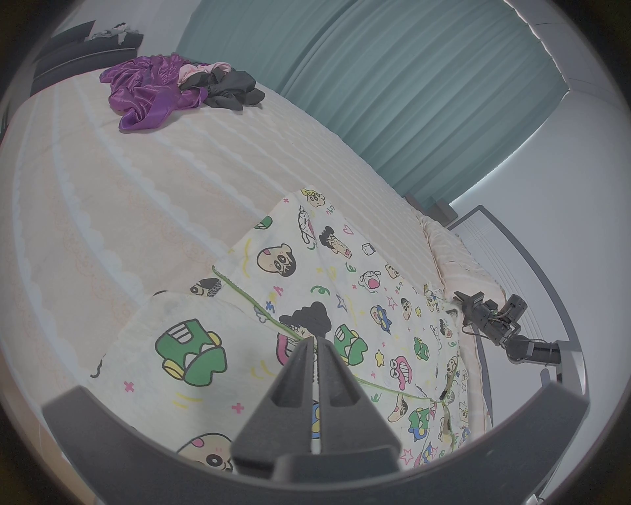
Seen from the camera, which is farther off, the point at (429, 134) or the point at (158, 242)? The point at (429, 134).
What's the front-to-back distance from the point at (325, 252) to the point at (409, 292), relative to the camera in inches? 3.5 inches.
Along the viewing direction, how far away is the point at (330, 200) in inches? 13.8 inches.
Checking: how far is the point at (398, 350) from my camera right now in inches? 8.6 inches.
What is the direct line distance between the point at (409, 292) and the point at (429, 188) in inches? 58.3 inches.
Is the point at (429, 188) less than 38 inches away from where the picture was taken? (yes/no) No.
Next, the distance between the point at (325, 252) and the point at (158, 242). Measure in inches. 7.7 inches.
